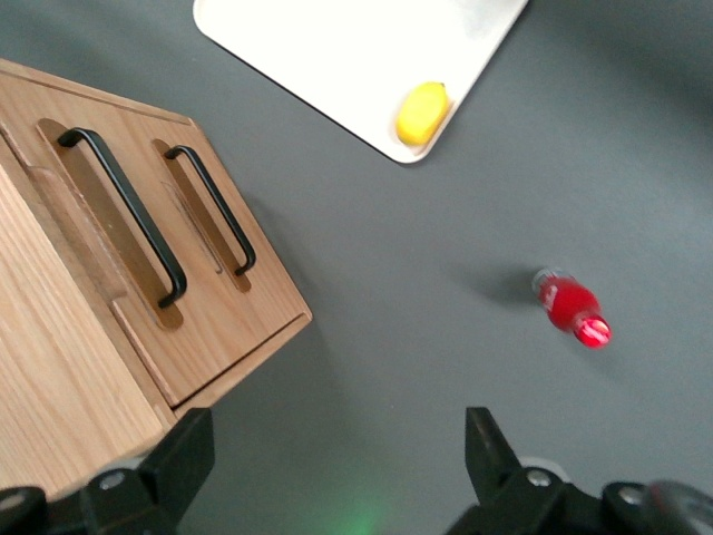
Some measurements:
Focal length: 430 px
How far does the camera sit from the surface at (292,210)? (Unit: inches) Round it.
24 in.
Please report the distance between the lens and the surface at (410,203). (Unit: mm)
580 mm.
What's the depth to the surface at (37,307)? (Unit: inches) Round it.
13 in.
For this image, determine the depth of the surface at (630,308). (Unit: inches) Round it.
21 in.
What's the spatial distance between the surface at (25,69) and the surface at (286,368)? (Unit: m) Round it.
0.48 m.
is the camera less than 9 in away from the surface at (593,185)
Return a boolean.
False
